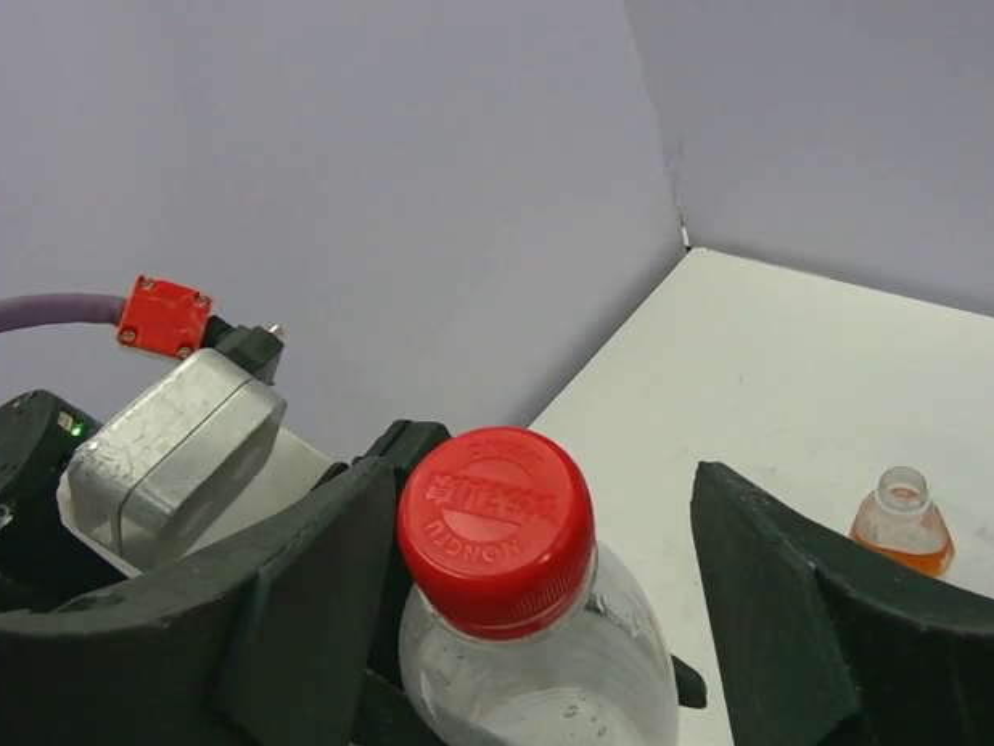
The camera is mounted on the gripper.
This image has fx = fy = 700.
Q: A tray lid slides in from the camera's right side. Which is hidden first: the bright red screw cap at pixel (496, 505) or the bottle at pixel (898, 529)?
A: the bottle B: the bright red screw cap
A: A
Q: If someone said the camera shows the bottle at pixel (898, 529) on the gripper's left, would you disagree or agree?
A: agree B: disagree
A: B
